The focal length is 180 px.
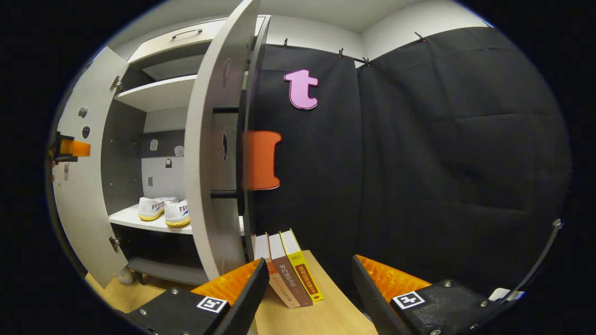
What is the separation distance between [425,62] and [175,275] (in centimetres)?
151.8

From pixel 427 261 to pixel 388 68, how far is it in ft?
4.07

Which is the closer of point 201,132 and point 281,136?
point 201,132

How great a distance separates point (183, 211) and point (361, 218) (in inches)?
35.17

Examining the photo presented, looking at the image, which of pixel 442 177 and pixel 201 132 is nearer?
pixel 201 132

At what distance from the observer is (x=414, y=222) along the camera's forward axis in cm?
67.5

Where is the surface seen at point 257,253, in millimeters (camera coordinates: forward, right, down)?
(363, -99, 227)

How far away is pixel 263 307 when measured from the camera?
396mm

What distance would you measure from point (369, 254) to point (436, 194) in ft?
1.88

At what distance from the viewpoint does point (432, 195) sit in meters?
0.61

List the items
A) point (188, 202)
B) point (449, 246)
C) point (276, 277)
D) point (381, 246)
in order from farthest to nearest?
point (381, 246) > point (449, 246) > point (276, 277) > point (188, 202)

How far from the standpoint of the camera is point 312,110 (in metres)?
0.85

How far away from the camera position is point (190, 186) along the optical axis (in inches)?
5.18

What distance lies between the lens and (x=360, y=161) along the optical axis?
927mm

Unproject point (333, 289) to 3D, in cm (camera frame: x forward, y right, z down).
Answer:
(48.1, 12.3, 49.6)

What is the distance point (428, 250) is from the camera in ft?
1.88

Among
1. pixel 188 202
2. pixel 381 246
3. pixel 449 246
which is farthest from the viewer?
pixel 381 246

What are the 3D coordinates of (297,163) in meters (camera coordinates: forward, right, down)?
(0.820, -0.004, -0.021)

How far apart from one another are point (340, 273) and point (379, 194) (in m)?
0.60

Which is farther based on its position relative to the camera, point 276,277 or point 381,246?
point 381,246

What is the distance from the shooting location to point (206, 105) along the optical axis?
139 mm

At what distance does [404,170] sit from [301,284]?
2.409 ft

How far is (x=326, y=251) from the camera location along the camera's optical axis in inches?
33.54
